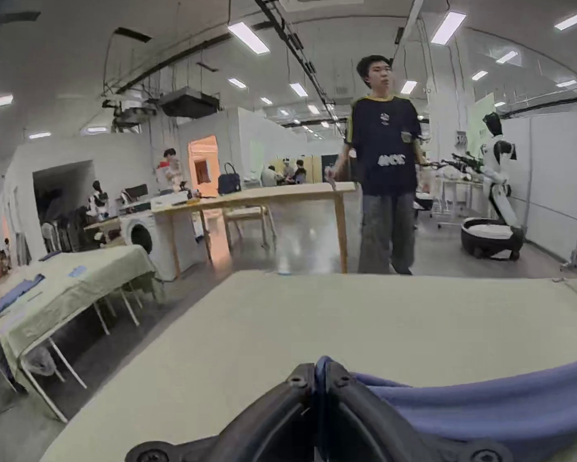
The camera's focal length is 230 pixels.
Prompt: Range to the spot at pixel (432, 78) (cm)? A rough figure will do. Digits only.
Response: 406

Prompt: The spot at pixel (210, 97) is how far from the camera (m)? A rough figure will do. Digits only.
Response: 5.95

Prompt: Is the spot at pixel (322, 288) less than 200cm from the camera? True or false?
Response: true

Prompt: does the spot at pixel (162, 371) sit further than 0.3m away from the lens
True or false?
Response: true

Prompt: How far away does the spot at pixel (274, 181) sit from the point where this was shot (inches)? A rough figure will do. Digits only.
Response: 247

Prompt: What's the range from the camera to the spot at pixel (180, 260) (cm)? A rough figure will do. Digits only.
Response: 228

